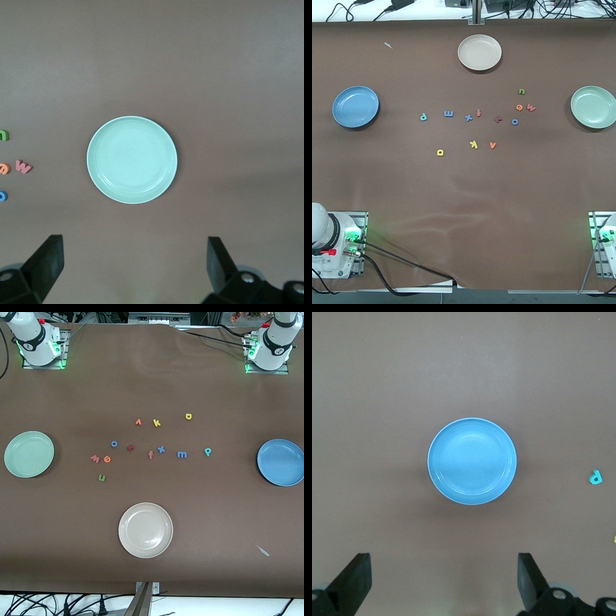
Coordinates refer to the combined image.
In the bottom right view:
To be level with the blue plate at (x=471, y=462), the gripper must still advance 41 centimetres.
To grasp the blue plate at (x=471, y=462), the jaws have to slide right.
